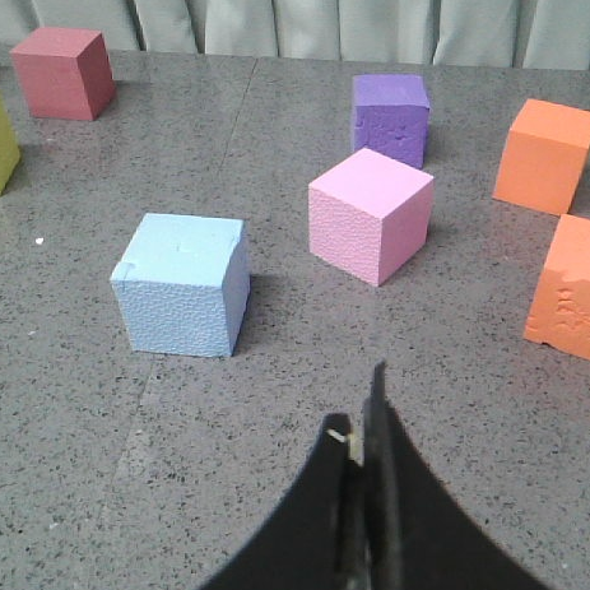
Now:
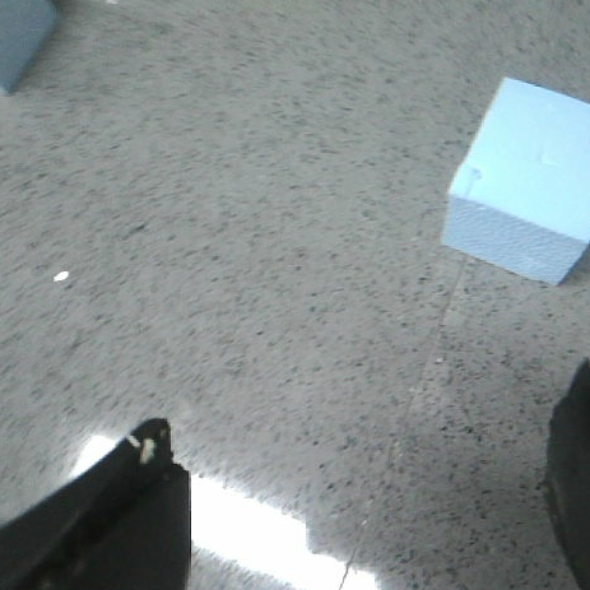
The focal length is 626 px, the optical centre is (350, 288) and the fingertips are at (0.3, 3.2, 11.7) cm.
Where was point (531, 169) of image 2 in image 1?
[172, 256]
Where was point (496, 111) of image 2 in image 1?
[141, 230]
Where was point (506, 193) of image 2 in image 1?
[155, 271]
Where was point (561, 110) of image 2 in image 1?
[189, 222]
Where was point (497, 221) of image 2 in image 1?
[155, 294]
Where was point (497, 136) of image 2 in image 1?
[144, 243]
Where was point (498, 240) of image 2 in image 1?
[166, 317]
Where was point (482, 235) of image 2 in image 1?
[153, 317]
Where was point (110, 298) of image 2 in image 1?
out of view
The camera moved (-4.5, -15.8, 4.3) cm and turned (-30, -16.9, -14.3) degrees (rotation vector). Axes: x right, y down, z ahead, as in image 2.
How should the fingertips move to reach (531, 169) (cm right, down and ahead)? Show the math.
In image 1: (172, 256)
Lens distortion: small
Corrected for the turn = (172, 256) rotated by (30, 16.9, 14.3) degrees = (410, -136)
Disparity in y = -136 - 169 = -305 px
Pixels from centre = -136 - 288 = -424 px
Depth = (focal length * move down - pixels from centre * move ahead) / disparity = (626 * (-15.8) - (-424) * 4.3) / (-305) = (-9890.8 - (-1823.2)) / (-305) = -8067.6 / (-305) = 26.5 cm
Right of the camera = (x - centre x) * depth / focal length = (531 - 350) * 26.5 / 626 = 7.7 cm
Down from the camera = (y - centre y) * depth / focal length = (169 - 288) * 26.5 / 626 = -5.0 cm
From the fingertips = (right, down, depth) - fingertips = (7.7, -5.0, 26.5) - (0.3, 3.2, 11.7) = (7.4, -8.2, 14.8) cm
Is that point where the fingertips would close? no
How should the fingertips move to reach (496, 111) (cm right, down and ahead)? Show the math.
In image 1: (141, 230)
Lens distortion: small
Corrected for the turn = (141, 230) rotated by (30, 16.9, 14.3) degrees = (381, -179)
Disparity in y = -179 - 111 = -290 px
Pixels from centre = -179 - 288 = -467 px
Depth = (focal length * move down - pixels from centre * move ahead) / disparity = (626 * (-15.8) - (-467) * 4.3) / (-290) = (-9890.8 - (-2008.1)) / (-290) = -7882.7 / (-290) = 27.2 cm
Right of the camera = (x - centre x) * depth / focal length = (496 - 350) * 27.2 / 626 = 6.3 cm
Down from the camera = (y - centre y) * depth / focal length = (111 - 288) * 27.2 / 626 = -7.7 cm
From the fingertips = (right, down, depth) - fingertips = (6.3, -7.7, 27.2) - (0.3, 3.2, 11.7) = (6.0, -10.9, 15.5) cm
Is that point where the fingertips would close? no
